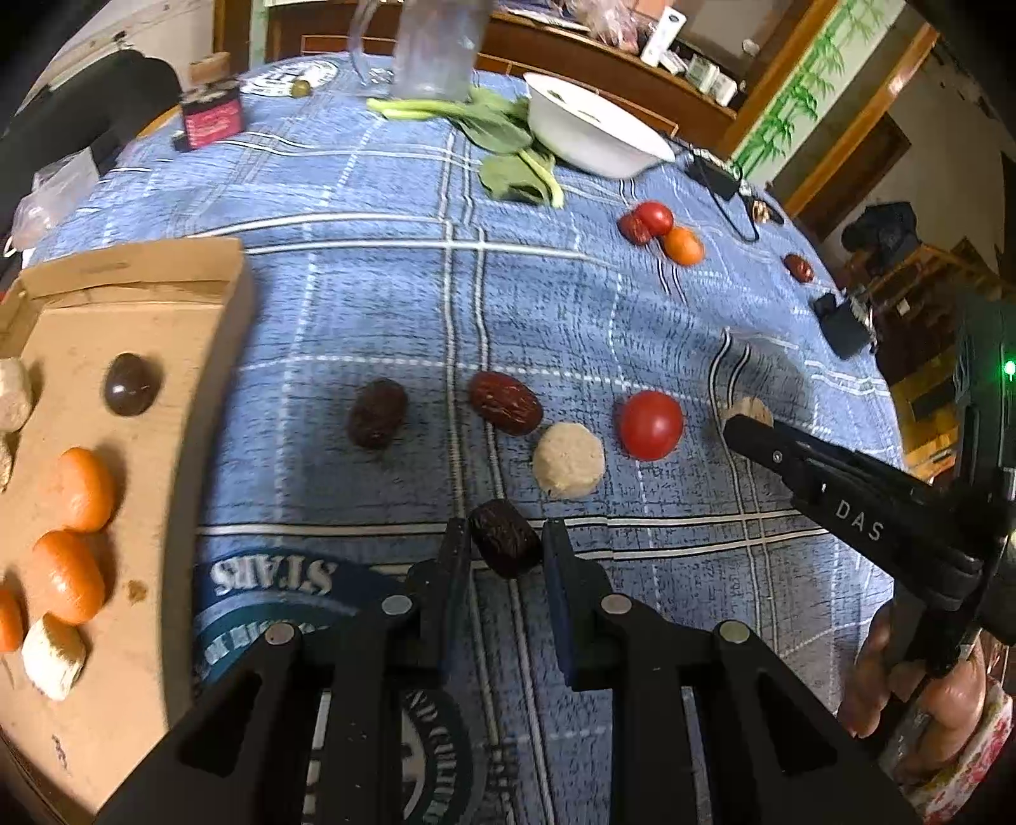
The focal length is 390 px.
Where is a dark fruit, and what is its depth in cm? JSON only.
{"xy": [509, 545], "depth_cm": 11.4}
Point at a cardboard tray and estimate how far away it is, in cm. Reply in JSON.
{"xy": [192, 308], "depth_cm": 13.8}
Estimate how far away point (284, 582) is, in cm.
11.2
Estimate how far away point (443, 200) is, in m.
0.199
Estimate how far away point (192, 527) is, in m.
0.101
